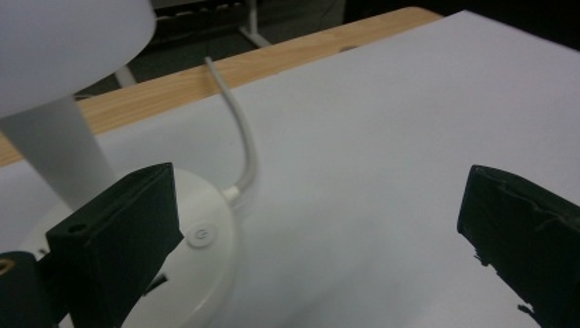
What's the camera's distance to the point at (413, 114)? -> About 30.6 cm.
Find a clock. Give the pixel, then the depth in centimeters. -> I'd need a view that shows the clock, and this one doesn't.
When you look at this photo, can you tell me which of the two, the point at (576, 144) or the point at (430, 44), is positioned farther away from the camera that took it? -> The point at (430, 44).
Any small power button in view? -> Yes.
